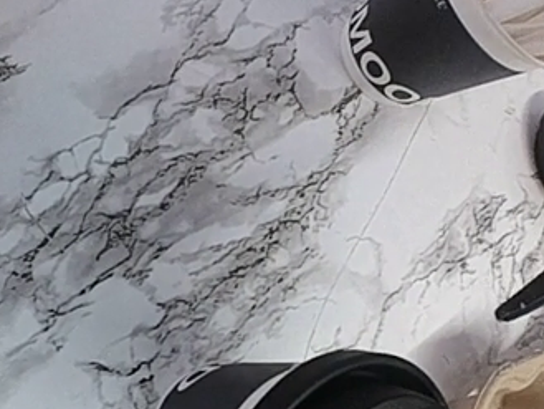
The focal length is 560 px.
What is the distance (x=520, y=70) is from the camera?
24.0 cm

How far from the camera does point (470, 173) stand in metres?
0.35

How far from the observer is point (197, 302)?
247mm

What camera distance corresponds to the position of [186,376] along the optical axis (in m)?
0.24

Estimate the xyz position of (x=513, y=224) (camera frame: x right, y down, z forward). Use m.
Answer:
(0.168, 0.011, 0.365)

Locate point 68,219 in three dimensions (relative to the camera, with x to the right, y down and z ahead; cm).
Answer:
(-8.6, 0.6, 22.6)

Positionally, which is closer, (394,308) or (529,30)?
(529,30)

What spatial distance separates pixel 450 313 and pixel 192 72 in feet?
0.66

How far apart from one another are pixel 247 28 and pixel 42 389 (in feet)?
0.67

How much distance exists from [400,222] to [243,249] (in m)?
0.10

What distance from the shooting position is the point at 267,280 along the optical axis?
0.27 meters

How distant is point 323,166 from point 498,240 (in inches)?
5.72

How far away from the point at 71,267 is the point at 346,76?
0.18 meters

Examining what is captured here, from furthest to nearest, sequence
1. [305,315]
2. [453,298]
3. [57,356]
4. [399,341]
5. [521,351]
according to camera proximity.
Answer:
[521,351] → [453,298] → [399,341] → [305,315] → [57,356]

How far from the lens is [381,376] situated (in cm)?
14.8

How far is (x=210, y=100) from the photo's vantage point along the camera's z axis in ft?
0.88

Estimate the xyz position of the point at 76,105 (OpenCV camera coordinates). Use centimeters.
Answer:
(-8.6, -4.5, 23.6)

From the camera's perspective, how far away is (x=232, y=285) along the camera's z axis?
25.7 cm

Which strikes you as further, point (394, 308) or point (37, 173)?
point (394, 308)

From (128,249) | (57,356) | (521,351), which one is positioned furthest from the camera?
(521,351)

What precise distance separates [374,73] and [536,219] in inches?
7.13

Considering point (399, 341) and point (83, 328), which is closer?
point (83, 328)

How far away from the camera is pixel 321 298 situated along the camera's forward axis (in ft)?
0.92
